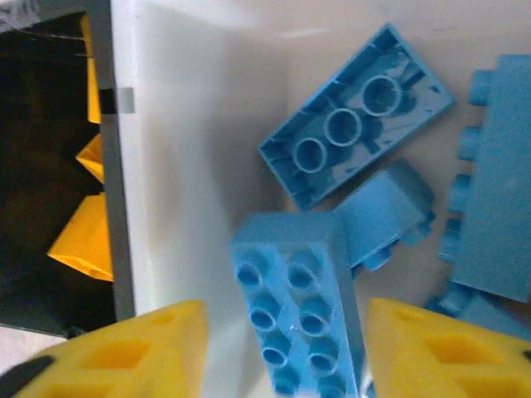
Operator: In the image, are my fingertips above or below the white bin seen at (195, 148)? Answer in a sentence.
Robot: The fingertips appear below the white bin seen at (195, 148) in the image.
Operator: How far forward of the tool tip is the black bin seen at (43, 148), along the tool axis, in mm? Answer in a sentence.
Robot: Only counting the approach direction, the black bin seen at (43, 148) is forward of the fingertip plane by 105 millimetres.
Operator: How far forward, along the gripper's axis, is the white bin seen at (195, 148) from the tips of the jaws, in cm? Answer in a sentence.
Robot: The remaining forward travel before the fingers are even with the white bin seen at (195, 148) is 3.5 centimetres.
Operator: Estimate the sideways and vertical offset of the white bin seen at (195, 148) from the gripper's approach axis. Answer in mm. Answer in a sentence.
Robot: The sideways and vertical offset from the gripper's axis to the white bin seen at (195, 148) is 28 millimetres left and 35 millimetres up.
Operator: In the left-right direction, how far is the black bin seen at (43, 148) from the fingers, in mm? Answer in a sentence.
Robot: Measured left/right from the fingertips, the black bin seen at (43, 148) sits 127 millimetres left.
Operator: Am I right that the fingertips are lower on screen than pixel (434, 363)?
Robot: No.
